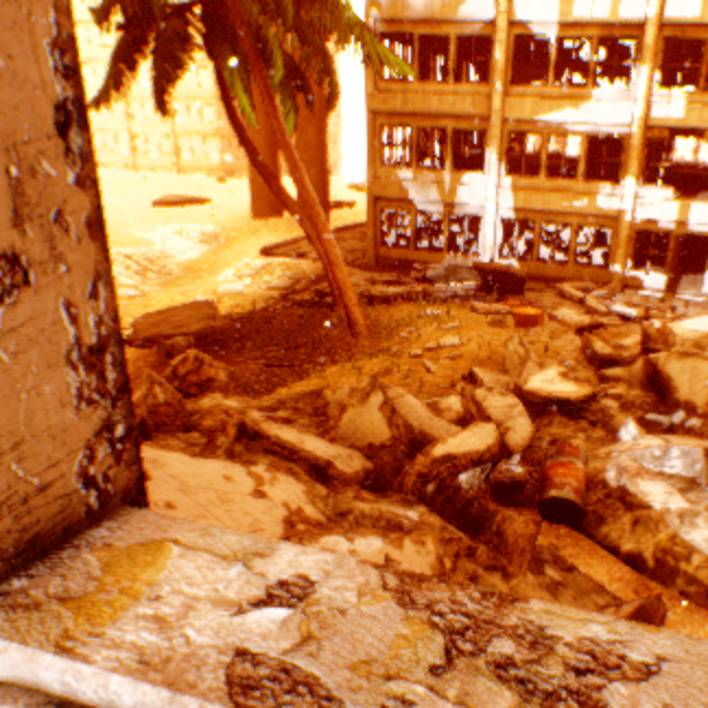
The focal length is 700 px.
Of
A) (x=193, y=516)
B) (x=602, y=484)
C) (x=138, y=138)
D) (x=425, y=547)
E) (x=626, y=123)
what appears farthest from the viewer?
(x=138, y=138)

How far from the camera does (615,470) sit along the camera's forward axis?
28.2 feet

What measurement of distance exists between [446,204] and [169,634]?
27.4 m

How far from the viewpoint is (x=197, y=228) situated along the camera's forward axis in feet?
126

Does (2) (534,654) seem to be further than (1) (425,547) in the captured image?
No

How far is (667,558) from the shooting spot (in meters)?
7.19

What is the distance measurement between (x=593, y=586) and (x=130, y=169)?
75.0 meters

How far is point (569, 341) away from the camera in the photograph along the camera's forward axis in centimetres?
1609

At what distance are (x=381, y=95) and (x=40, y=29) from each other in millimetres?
27706

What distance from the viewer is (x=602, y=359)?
12.5 metres

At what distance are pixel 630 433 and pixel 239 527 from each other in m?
5.77

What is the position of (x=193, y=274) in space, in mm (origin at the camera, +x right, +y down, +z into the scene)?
(-6627, -3194, 32409)

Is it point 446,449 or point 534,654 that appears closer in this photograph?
point 534,654

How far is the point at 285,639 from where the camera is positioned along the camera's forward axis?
115 cm

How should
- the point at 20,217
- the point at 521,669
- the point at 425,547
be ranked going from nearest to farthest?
the point at 521,669 → the point at 20,217 → the point at 425,547

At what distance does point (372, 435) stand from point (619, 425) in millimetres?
3661

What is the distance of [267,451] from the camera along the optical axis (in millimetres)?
7538

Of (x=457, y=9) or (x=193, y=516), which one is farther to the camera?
(x=457, y=9)

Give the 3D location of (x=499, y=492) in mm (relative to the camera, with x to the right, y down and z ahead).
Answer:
(1825, 1740, 8339)

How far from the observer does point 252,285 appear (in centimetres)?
2876

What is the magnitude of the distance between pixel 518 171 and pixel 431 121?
38.5 feet

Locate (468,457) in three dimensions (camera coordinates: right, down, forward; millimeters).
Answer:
(1351, 1220, 7850)

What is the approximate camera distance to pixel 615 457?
8.86 m
